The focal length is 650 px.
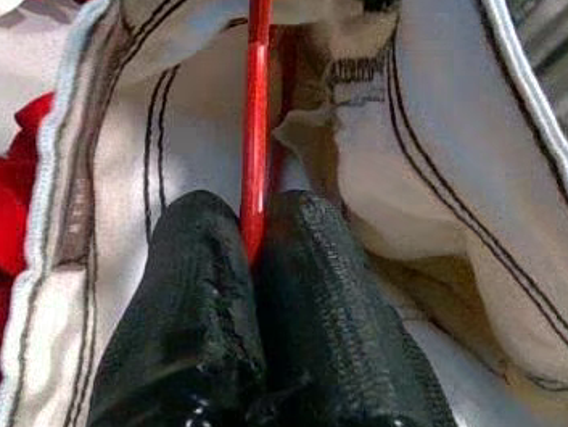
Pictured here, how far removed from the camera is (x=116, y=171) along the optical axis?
0.532 feet

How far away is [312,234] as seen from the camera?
8.0cm

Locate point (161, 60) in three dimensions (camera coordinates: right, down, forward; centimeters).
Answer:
(-3.3, -4.1, 17.0)

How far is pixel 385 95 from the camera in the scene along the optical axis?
0.624 feet

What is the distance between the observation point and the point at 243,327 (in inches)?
2.53

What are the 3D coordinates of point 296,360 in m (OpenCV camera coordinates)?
(0.001, 0.014, 0.066)

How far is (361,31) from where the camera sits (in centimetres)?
18.8

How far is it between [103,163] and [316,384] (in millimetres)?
111

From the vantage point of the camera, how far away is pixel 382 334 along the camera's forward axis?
0.066 m

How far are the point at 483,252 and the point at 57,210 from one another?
12.0 cm

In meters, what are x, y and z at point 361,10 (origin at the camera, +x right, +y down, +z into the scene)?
(0.021, -0.056, 0.181)

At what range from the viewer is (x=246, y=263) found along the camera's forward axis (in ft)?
0.250

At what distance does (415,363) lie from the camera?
0.065 metres

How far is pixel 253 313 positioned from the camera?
0.067m

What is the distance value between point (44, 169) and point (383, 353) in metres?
0.097

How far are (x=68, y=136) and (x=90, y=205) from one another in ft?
0.064
